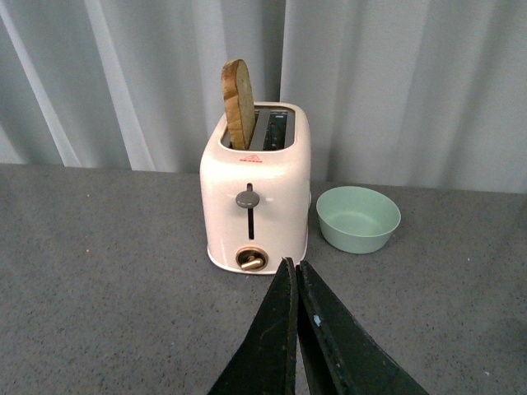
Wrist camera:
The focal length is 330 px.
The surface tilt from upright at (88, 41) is 3 deg.
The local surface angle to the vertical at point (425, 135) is 2 deg.
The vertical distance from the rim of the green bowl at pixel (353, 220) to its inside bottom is 4.6 centimetres.
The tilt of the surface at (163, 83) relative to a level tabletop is 87 deg.
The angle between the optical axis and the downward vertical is 57 deg.
